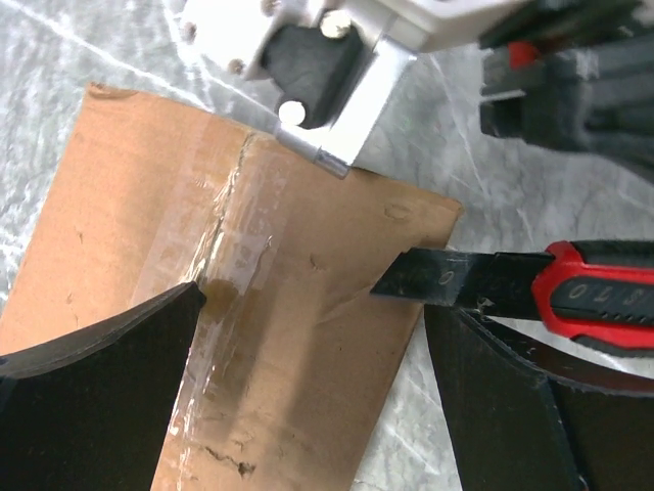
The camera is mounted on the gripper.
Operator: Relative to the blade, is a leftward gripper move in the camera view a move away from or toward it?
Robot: Away from.
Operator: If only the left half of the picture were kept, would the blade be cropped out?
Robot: Yes.
